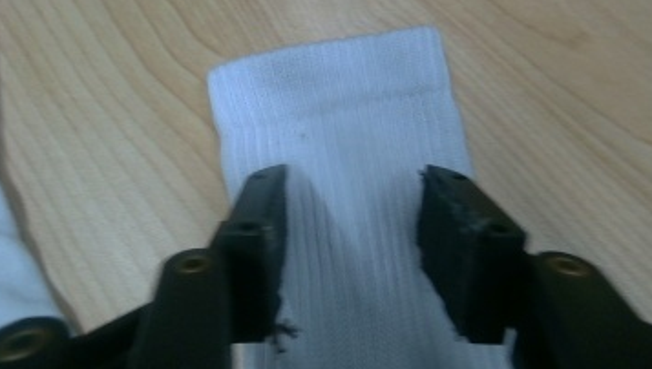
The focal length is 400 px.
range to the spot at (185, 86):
12.4 cm
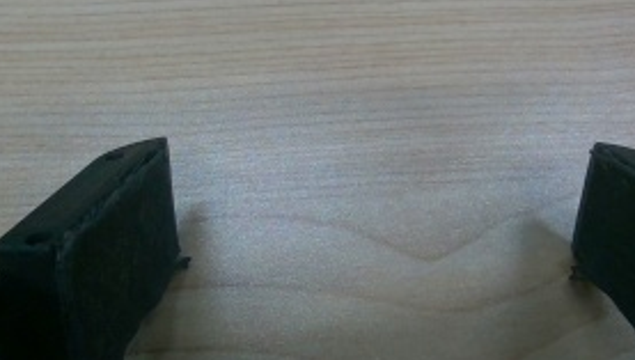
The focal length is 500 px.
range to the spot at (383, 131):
11.5 cm
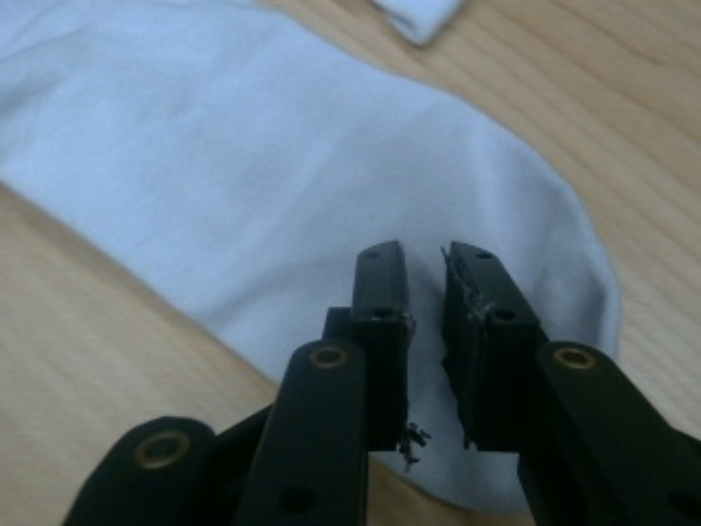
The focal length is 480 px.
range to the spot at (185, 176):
10.3 cm
